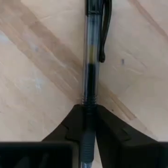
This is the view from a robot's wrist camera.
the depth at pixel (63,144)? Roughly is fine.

3 centimetres

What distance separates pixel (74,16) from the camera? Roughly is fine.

8 centimetres

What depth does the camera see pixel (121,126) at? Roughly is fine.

7 centimetres

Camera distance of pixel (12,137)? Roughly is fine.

10 centimetres

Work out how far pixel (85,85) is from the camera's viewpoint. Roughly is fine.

9 centimetres

